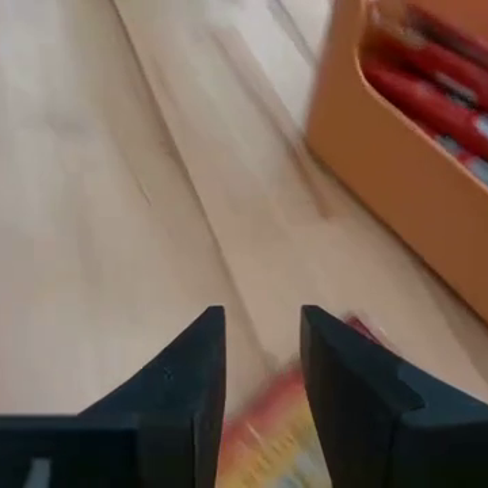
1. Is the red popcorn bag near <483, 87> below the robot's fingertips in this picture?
no
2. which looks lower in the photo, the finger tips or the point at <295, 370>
the point at <295, 370>
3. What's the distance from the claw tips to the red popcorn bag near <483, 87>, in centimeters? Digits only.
22.8
